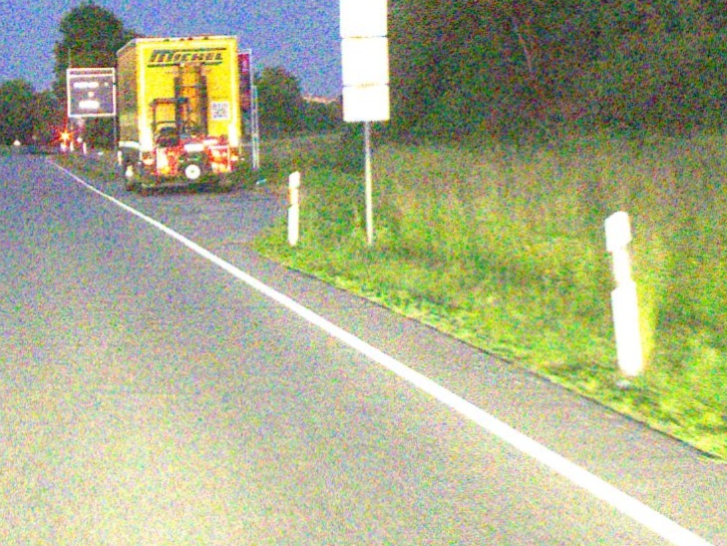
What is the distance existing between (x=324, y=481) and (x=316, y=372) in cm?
690

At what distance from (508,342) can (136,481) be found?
10.2 meters

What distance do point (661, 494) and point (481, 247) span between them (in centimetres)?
2597

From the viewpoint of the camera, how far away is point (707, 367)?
2216cm

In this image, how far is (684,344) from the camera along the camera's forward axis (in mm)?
24254

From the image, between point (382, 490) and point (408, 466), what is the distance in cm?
103

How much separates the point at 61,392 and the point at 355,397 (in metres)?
1.80

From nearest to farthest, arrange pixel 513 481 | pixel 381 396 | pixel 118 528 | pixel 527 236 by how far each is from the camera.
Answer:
pixel 118 528 < pixel 513 481 < pixel 381 396 < pixel 527 236

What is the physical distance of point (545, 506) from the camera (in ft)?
46.6

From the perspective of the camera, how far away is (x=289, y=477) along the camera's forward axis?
15.4m

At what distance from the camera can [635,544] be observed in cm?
1290

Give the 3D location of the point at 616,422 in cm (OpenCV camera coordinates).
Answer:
(133, 78, 1818)

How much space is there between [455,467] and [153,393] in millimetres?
4717

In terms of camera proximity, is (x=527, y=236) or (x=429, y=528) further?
(x=527, y=236)

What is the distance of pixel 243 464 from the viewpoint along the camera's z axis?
1602cm

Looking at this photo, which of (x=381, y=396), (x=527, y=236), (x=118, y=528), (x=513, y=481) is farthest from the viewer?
(x=527, y=236)

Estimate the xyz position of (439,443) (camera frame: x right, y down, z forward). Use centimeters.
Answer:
(37, 84, 1700)

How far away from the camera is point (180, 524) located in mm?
13578

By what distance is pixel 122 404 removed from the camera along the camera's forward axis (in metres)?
19.4

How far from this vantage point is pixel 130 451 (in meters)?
16.6

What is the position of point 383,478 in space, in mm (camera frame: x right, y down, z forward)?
(88, 912, 15363)

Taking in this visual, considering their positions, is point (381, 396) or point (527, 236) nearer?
point (381, 396)
